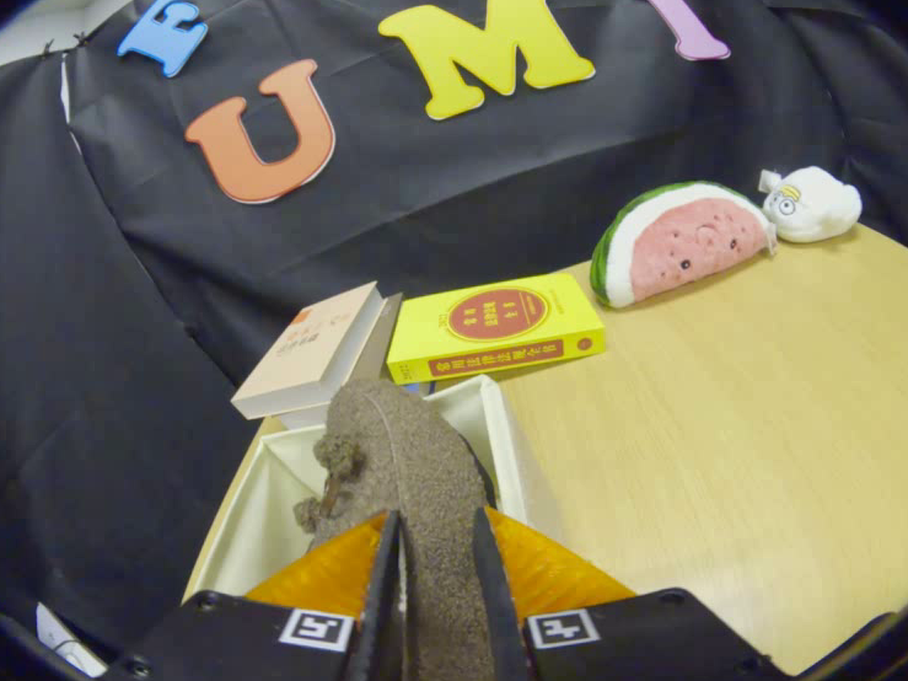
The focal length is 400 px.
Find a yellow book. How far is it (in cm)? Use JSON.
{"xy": [522, 321], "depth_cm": 48.4}
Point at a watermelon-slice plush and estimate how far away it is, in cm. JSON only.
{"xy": [692, 225], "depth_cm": 45.0}
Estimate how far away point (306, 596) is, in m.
0.078
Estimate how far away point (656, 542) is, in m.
0.227
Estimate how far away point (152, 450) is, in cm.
68.8
